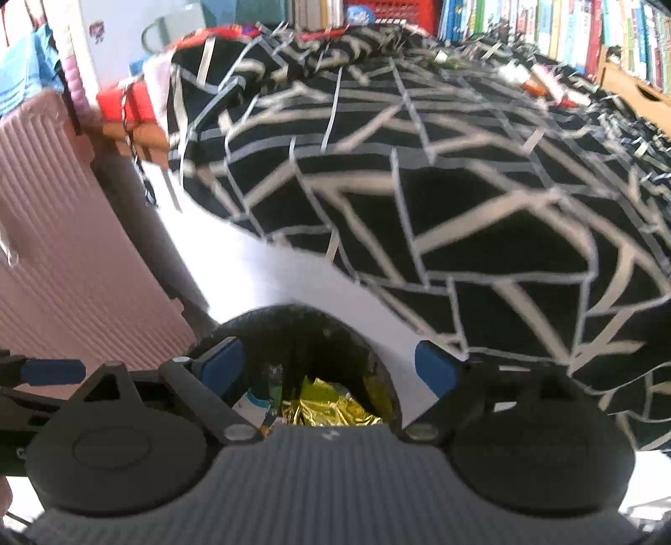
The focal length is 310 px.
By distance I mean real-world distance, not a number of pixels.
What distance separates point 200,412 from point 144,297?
0.636 m

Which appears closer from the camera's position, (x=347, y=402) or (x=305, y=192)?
(x=305, y=192)

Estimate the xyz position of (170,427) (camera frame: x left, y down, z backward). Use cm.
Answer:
(3.4, 3.3, -5.2)

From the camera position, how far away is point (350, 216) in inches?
8.17

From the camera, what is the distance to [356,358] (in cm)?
40.9

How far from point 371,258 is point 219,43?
27.3cm

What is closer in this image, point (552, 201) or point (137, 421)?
point (137, 421)

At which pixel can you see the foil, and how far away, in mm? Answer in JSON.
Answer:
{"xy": [331, 409], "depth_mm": 449}

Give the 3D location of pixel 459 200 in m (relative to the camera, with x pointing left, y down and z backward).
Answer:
(-0.070, -0.038, -0.162)

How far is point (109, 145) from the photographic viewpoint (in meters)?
0.427

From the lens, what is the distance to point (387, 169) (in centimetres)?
17.7

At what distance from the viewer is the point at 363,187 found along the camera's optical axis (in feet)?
0.604

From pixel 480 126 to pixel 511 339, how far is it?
16.6 cm

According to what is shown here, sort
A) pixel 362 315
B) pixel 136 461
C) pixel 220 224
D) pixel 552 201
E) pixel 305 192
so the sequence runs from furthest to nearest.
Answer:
1. pixel 220 224
2. pixel 362 315
3. pixel 305 192
4. pixel 552 201
5. pixel 136 461

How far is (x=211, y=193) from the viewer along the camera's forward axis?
0.262 meters

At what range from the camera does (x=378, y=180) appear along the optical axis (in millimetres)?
178

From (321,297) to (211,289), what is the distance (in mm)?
383

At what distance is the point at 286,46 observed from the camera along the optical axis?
308 mm
